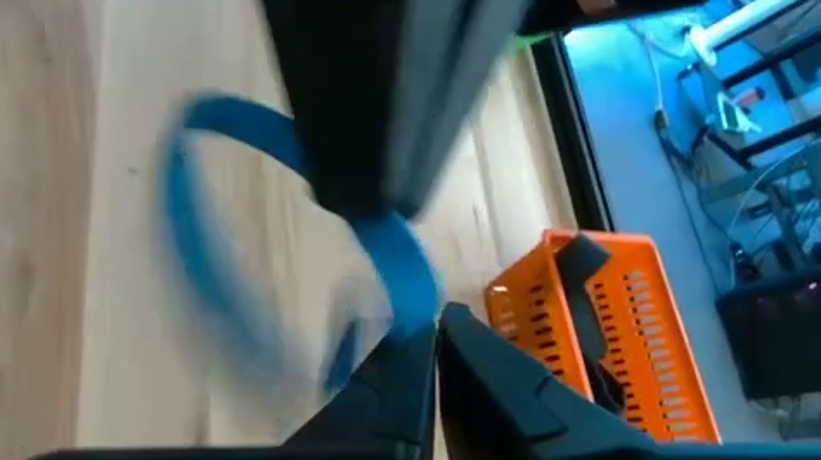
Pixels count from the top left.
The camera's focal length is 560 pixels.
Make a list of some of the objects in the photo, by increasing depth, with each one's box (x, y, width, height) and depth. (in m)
orange plastic basket: [485, 230, 234, 213], 0.336 m
metal frame: [767, 183, 42, 87], 2.849 m

